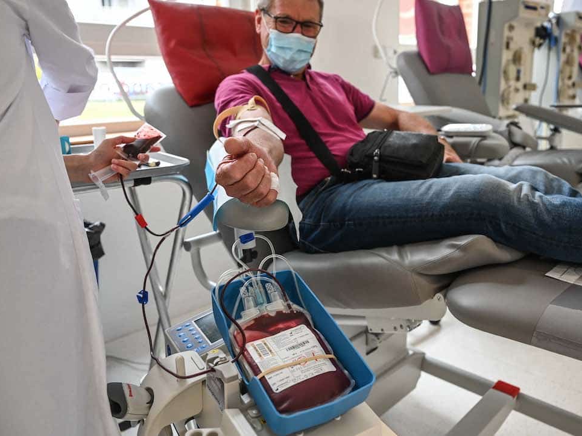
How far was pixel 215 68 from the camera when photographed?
4.90 feet

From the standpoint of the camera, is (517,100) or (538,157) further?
(517,100)

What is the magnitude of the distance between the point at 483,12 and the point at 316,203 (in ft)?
9.00

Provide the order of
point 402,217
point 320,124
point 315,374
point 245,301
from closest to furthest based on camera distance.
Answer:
point 315,374 → point 245,301 → point 402,217 → point 320,124

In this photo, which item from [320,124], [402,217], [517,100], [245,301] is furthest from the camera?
[517,100]

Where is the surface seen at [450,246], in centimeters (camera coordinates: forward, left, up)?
(93, -32, -6)

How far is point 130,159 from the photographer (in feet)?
3.55

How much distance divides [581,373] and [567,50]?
10.9 feet

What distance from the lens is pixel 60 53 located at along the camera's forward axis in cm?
80

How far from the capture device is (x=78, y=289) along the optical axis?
74 cm

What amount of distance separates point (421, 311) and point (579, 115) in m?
3.97

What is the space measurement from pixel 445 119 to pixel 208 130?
1.50m

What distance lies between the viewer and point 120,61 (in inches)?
78.8

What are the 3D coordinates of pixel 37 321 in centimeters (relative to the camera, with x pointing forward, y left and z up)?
(68, 37, -15)

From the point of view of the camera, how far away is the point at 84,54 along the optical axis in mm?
832

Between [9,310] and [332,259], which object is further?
[332,259]

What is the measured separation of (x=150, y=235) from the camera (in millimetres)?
1940

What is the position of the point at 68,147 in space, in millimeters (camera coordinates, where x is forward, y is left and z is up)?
(1267, 609, 194)

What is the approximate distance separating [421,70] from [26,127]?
224 centimetres

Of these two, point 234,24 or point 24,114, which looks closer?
point 24,114

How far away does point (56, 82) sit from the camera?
0.87 metres

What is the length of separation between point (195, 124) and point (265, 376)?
94 cm

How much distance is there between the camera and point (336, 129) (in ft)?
5.00
